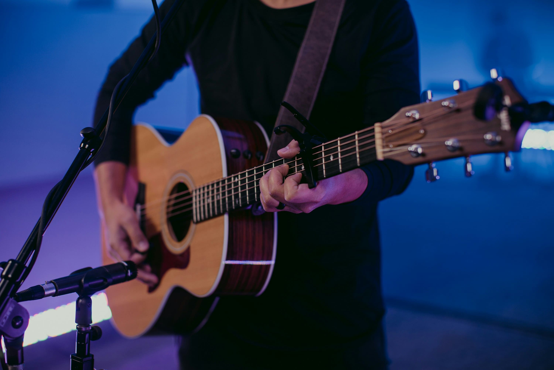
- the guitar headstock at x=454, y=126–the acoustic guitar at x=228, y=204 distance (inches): 14.8
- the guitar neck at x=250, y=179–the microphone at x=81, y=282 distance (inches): 10.9
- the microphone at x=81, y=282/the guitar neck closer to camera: microphone
